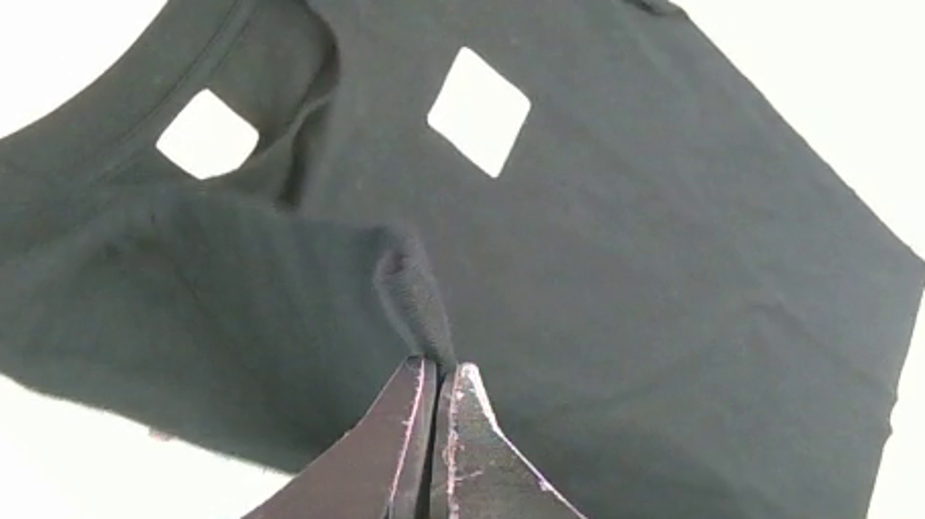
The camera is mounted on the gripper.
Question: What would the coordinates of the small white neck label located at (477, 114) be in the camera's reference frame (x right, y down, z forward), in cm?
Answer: [-0.3, -6.8, 41.4]

